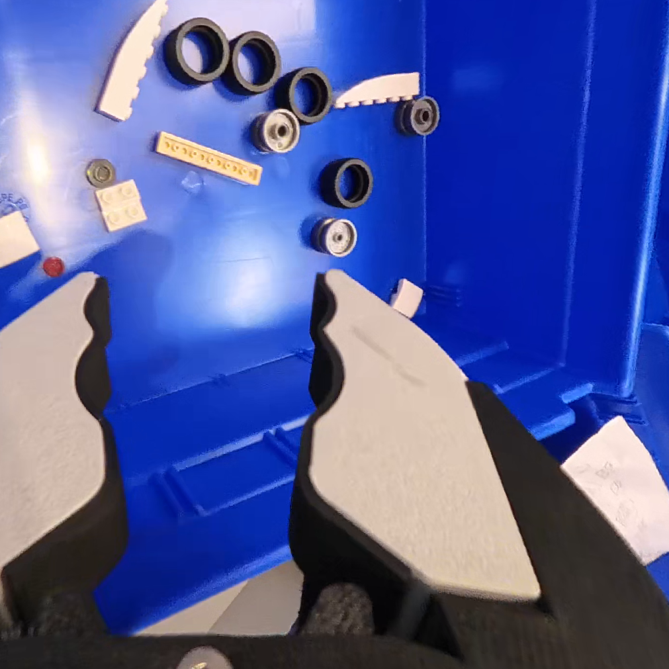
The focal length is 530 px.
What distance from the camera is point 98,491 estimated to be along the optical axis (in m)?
0.068

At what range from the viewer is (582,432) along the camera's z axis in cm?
41.1

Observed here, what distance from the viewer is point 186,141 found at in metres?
0.204

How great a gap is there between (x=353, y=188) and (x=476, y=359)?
3.97 inches

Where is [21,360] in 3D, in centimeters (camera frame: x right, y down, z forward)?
(-5.6, 0.5, 8.6)

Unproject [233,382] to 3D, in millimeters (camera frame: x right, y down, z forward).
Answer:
(-49, 22, 247)

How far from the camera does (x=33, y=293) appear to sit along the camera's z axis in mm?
188

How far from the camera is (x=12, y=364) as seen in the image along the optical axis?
85 mm

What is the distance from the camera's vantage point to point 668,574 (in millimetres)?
500

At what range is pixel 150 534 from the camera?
0.545 feet

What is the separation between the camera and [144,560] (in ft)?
0.514

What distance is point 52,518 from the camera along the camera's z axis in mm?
63

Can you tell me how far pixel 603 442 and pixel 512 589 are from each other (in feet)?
1.133

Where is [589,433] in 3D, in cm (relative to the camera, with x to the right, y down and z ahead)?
(16.1, 6.5, 40.9)
